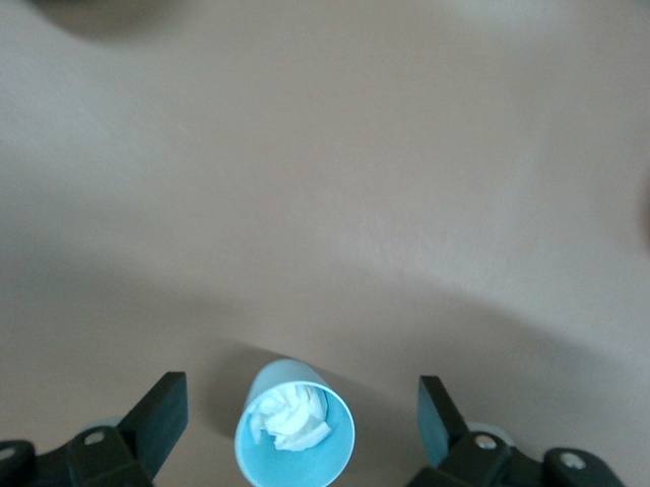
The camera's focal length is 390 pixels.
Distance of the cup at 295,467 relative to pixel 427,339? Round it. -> about 0.15 m
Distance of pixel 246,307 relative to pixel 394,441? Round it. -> about 0.18 m
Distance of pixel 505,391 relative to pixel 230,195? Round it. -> about 0.30 m
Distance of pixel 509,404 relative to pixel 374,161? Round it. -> about 0.26 m
